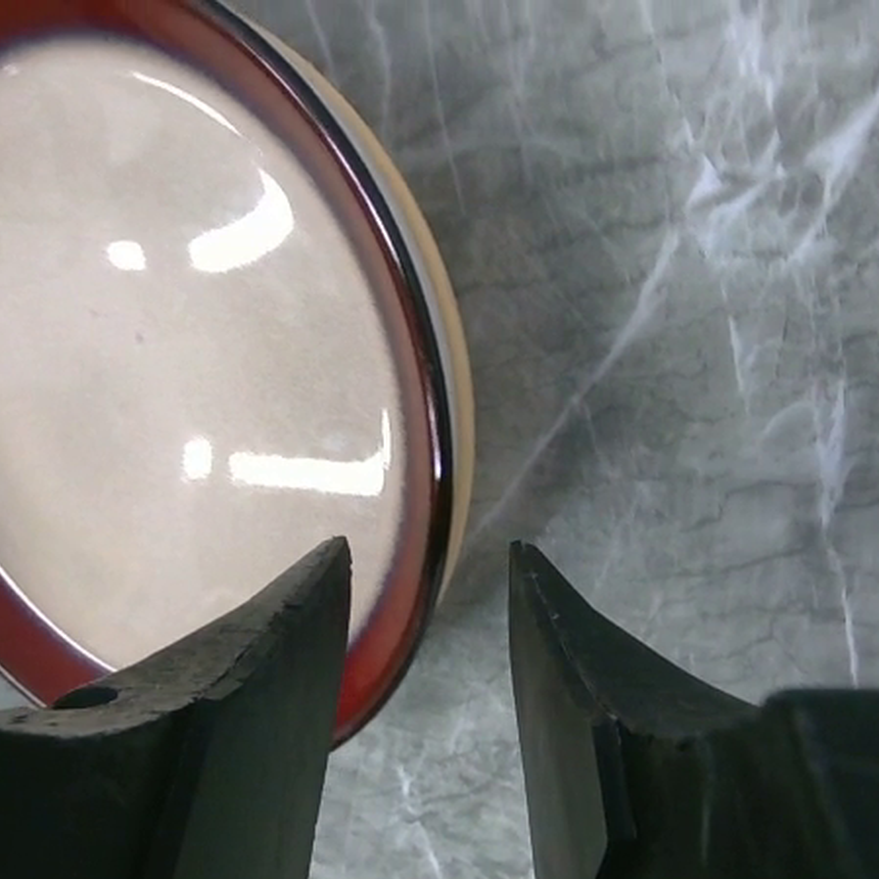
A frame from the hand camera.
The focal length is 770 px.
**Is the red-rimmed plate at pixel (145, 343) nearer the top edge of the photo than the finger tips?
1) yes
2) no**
1

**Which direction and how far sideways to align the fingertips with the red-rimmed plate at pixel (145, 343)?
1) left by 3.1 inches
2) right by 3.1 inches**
1

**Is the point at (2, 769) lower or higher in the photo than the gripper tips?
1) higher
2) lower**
2

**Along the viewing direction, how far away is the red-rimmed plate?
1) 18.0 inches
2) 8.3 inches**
2

